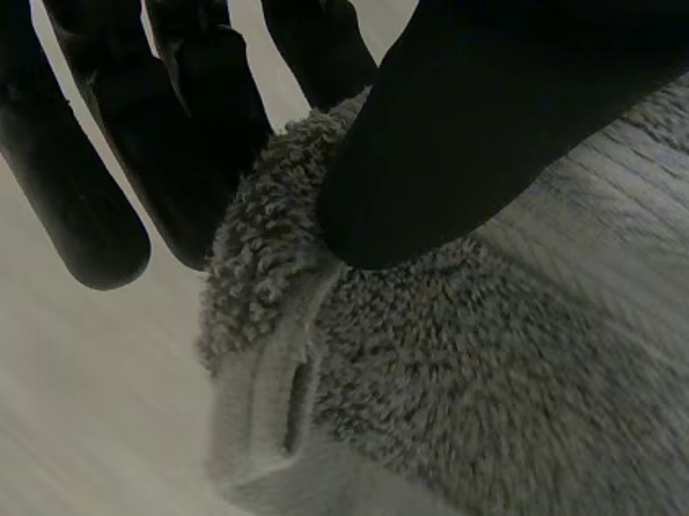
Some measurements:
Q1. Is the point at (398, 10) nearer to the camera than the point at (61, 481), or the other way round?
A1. the point at (61, 481)

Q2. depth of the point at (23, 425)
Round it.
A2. around 20 in

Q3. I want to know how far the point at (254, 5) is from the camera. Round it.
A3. around 22 in

